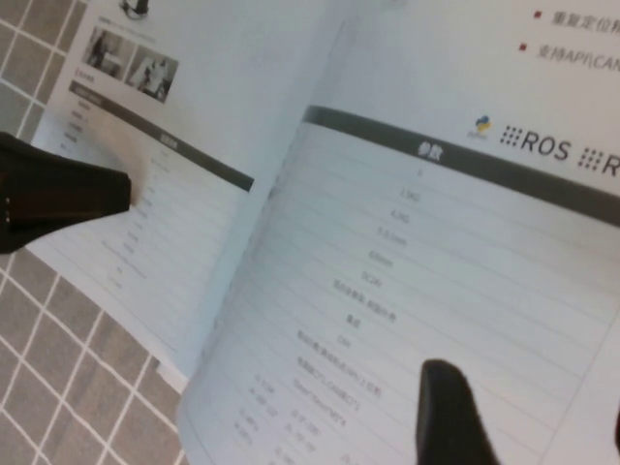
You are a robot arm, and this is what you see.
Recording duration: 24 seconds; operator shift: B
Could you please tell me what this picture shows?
It shows an open printed booklet with tables of text lying on a grey tiled surface, with dark gripper parts at the edges of the view.
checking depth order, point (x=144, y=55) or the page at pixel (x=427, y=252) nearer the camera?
page at pixel (x=427, y=252)
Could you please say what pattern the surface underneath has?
A grid of pale lines
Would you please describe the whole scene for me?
An open booklet with white pages lies on a grey surface divided by pale lines. Its pages carry Chinese text, tables with dark header bars, small pictures and a ROS logo. Black gripper parts reach into view from the left and from the lower right.
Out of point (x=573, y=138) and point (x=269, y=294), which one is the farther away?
point (x=269, y=294)
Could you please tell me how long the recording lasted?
24 seconds
